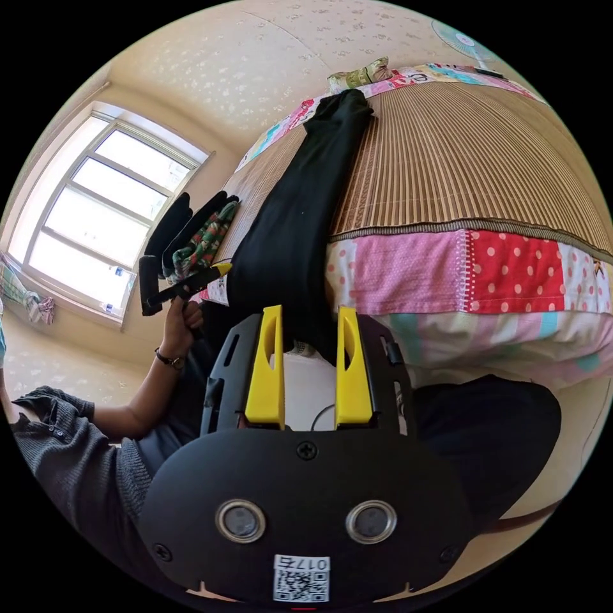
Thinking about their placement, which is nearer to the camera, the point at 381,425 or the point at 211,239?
the point at 381,425

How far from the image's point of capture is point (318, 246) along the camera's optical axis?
21.0cm

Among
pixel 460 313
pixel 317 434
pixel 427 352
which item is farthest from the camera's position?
pixel 427 352

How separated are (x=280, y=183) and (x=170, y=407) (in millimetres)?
588

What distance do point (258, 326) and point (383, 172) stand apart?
26.6 cm

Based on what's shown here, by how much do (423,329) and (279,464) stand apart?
175mm

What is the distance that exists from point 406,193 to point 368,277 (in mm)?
117

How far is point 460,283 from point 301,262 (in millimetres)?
177

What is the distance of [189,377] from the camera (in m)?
0.344

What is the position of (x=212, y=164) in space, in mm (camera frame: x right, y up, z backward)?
(-928, 1445, -1239)

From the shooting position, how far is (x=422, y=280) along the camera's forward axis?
14.1cm

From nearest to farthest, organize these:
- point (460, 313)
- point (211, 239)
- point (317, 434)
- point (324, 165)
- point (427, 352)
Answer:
point (317, 434) < point (460, 313) < point (427, 352) < point (324, 165) < point (211, 239)

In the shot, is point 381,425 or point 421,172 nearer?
point 381,425

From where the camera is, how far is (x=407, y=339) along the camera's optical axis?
18.4 centimetres

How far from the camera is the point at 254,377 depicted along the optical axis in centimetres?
7.2

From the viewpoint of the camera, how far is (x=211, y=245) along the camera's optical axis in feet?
1.577

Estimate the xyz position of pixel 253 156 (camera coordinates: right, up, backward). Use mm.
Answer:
(-337, 981, -838)

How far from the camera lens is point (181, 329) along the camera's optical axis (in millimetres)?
295

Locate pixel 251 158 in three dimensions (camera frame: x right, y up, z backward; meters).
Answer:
(-0.346, 0.957, -0.837)

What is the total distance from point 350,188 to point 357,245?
12.1 centimetres

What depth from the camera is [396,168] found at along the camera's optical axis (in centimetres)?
18.4

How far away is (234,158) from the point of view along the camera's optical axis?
4.458ft

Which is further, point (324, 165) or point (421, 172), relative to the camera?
point (324, 165)
